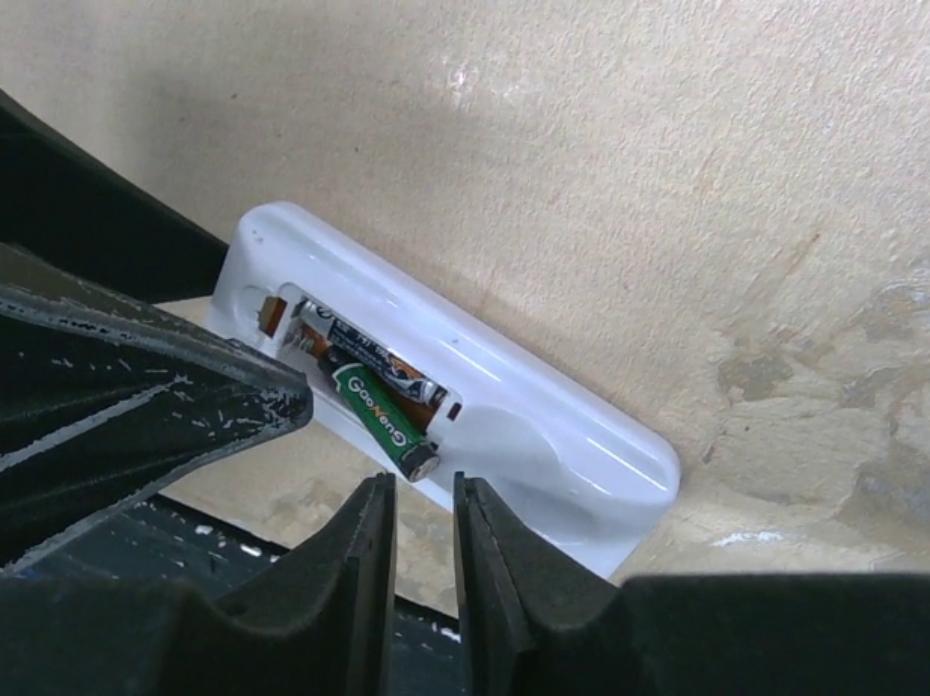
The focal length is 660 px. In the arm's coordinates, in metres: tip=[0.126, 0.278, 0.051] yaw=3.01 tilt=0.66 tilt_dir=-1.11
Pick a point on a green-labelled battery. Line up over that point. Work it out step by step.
Green-labelled battery: at (397, 436)
Spot straight below the gripper: (456, 455)
Gap right in the image ≈ -0.012 m
Gap up in the image ≈ 0.006 m
Image right, in the arm's axes = (cos(yaw), sin(yaw)) = (cos(3.01), sin(3.01)) = (-0.991, 0.131)
Image up, in the arm's axes = (-sin(yaw), cos(yaw)) = (-0.131, -0.991)
Move = gap right × image right + gap up × image up = -0.012 × (-0.991, 0.131) + 0.006 × (-0.131, -0.991) = (0.011, -0.008) m
New position = tip + move = (0.126, 0.278) + (0.011, -0.008) = (0.137, 0.270) m
Length of the move = √(0.011² + (-0.008)²) = 0.014 m
Lined up already (within 0.02 m)? 0.014 < 0.02, so yes
